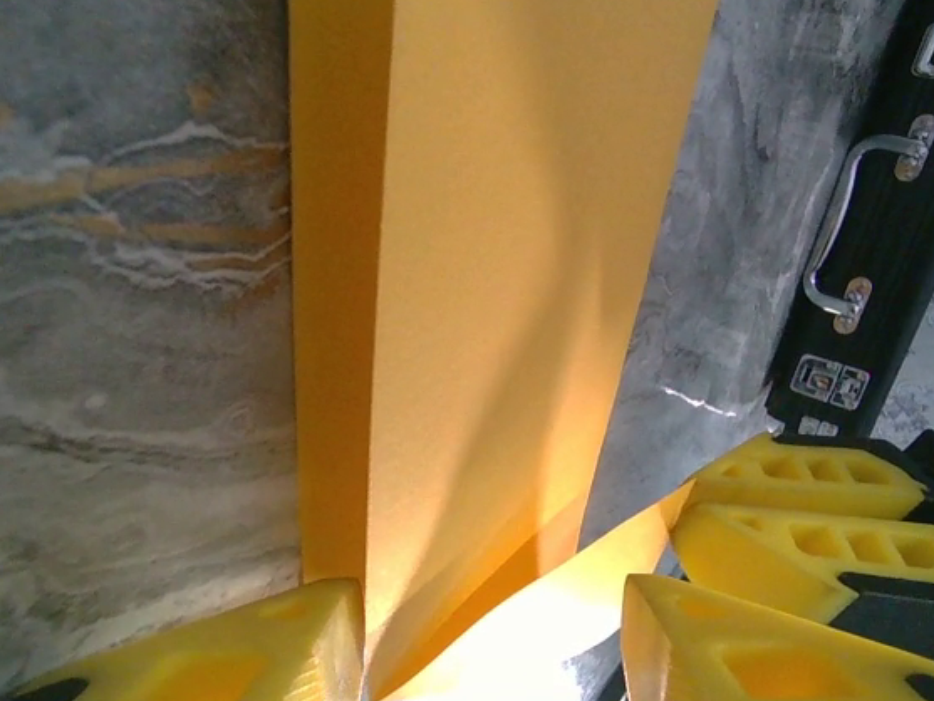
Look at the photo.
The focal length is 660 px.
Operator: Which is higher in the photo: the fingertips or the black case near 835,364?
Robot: In the photo, the black case near 835,364 appears higher than the fingertips.
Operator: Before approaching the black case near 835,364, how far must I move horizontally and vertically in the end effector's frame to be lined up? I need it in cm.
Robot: Move 22.2 centimeters to the right and 10.9 centimeters down.
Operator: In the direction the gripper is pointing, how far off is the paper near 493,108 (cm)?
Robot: Approximately 1.1 centimeters.
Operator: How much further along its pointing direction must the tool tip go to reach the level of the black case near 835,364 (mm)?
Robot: That'd be 312 millimeters.
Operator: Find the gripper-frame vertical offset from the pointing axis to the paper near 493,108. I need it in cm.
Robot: The TCP, moving up or down in the end effector's frame to center on the paper near 493,108, needs to go 6.6 centimeters up.
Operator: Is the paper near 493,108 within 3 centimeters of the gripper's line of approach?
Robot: no
